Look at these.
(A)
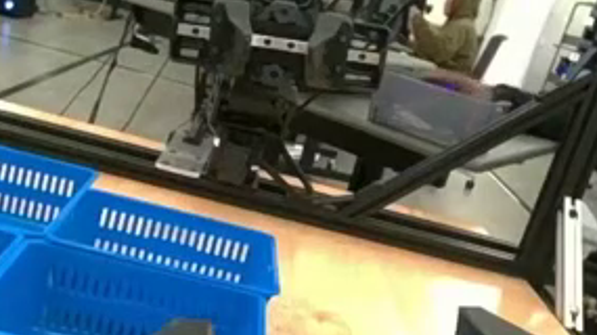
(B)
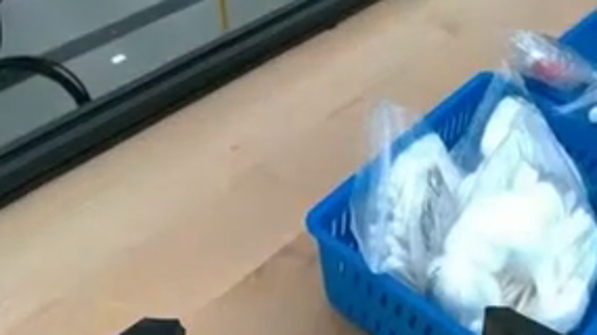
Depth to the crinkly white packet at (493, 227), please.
10.2 in
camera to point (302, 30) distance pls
17.8 in
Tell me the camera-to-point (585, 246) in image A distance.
29.7 in
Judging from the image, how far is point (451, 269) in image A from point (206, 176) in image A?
11.2 in
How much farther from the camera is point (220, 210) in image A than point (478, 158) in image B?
16.2 in
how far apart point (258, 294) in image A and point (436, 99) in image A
27.7 in
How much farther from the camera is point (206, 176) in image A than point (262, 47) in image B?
12.7 in
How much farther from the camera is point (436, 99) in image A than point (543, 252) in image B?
31.6 in
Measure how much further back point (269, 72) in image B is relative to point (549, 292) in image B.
7.1 in
